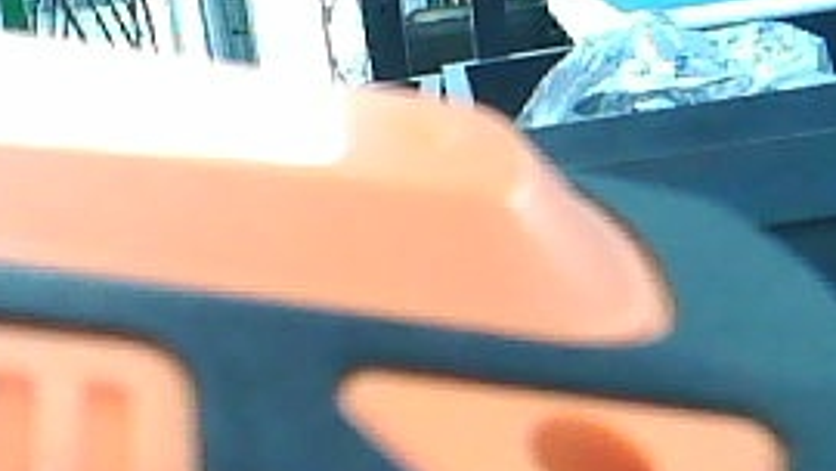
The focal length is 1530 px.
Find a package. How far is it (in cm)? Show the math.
Pixel: (639, 66)
Edge pixels: (543, 78), (815, 37)
Span in the image = sqrt((815 - 543)**2 + (78 - 37)**2) = 275 px
Real span ~ 25.9 cm
Depth = focal length * real span / span in the image = 1530 * 25.9 / 275 = 144.1 cm
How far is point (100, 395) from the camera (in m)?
0.065
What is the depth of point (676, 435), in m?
0.068
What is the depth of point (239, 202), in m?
0.076
